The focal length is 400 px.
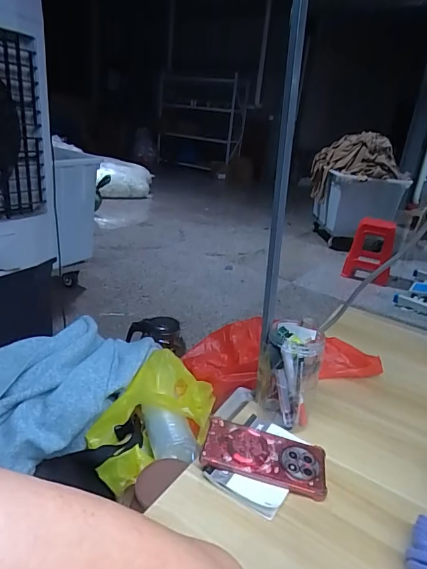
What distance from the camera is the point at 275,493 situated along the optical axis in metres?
0.496

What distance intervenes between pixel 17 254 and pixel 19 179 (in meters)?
0.278

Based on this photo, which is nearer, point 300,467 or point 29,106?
point 300,467

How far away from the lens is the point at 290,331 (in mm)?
613

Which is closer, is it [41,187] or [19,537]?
[19,537]

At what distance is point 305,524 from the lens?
47.5cm

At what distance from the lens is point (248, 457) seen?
1.729 feet

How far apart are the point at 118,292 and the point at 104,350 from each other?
1889 mm

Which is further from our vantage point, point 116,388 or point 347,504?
point 116,388

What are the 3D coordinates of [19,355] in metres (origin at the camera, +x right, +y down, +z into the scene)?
(-0.357, 0.131, 0.734)

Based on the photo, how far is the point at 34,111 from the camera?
1474 millimetres

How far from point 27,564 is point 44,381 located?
0.594 metres

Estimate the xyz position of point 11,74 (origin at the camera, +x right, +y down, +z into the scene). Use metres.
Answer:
(-0.688, -0.713, 1.354)

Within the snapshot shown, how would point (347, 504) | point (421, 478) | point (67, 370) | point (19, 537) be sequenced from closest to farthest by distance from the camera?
1. point (19, 537)
2. point (347, 504)
3. point (421, 478)
4. point (67, 370)

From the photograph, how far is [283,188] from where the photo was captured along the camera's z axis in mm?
527

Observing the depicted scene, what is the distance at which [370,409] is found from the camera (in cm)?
67.8

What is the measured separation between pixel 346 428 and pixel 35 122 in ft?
4.811

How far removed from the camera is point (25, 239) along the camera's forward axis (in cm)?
153.2

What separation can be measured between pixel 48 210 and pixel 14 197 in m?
0.154

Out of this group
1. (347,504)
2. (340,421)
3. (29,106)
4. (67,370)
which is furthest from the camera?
(29,106)

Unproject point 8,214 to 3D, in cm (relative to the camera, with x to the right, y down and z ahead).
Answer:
(-75.9, -25.9, 147.6)

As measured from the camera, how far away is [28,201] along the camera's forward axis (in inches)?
60.31

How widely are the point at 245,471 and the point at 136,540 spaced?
369 millimetres
